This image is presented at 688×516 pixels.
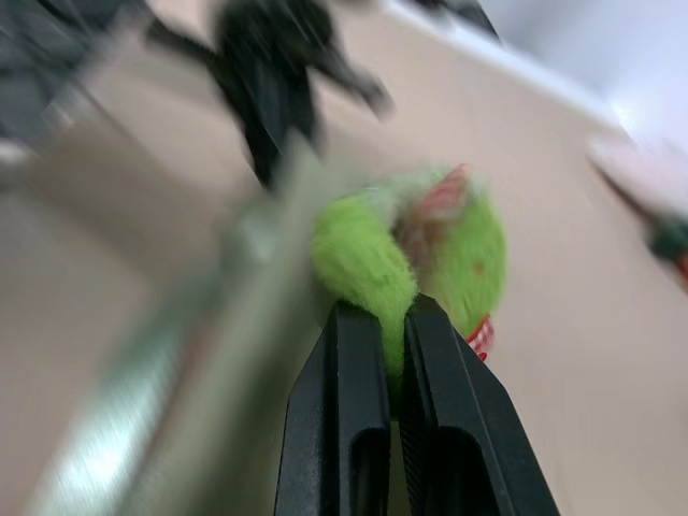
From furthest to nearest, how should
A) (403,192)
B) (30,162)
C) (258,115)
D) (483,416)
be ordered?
(30,162)
(258,115)
(403,192)
(483,416)

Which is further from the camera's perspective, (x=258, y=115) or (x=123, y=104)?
(x=123, y=104)

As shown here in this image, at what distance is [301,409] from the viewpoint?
0.064 meters

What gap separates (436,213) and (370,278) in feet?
0.148

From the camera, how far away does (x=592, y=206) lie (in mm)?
534

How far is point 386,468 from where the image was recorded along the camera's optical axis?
0.203 feet

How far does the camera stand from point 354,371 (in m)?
0.066

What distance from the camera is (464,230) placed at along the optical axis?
0.117m

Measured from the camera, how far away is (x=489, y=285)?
0.121m

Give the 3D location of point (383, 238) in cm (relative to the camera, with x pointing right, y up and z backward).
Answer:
(0.9, 0.4, -8.8)

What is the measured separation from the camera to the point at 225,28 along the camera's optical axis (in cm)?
17.6

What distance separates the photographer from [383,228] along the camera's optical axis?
94mm

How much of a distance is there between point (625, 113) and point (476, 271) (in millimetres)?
869

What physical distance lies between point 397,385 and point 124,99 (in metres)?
0.333

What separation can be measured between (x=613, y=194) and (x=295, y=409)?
0.665 meters

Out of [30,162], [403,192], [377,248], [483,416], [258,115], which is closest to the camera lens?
[483,416]

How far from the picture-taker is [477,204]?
12.0cm

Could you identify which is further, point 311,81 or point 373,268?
point 311,81

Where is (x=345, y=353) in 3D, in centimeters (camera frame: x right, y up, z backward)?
(0.1, -1.6, -6.9)

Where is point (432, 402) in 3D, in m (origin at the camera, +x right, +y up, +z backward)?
(0.014, -0.021, -0.062)

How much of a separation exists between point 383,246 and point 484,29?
909 millimetres

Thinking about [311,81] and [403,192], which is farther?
[311,81]

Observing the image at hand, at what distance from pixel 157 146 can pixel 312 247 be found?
0.261 metres
